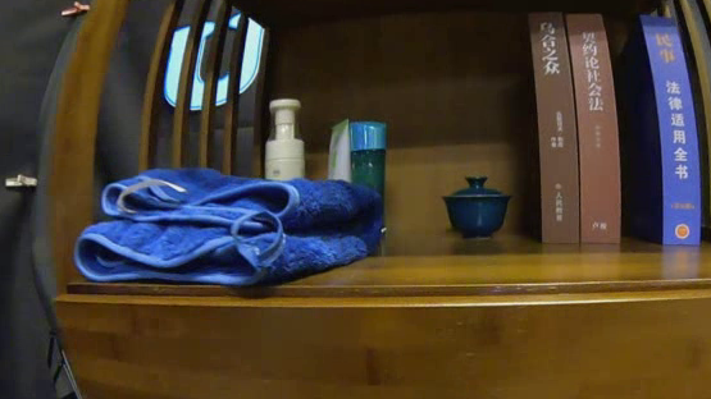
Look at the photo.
Could you check which is nearer to the camera, the surface at (545,86) or the closed drawer at (459,363)? -> the closed drawer at (459,363)
Could you check which is nearer to the camera, the surface at (224,108) or the surface at (372,32)? -> the surface at (224,108)
Could you check which is nearer to the camera, the surface at (106,310) or the surface at (515,106)? -> the surface at (106,310)
Could you check which is nearer to the camera, the surface at (505,317) or the surface at (244,205)? -> the surface at (505,317)
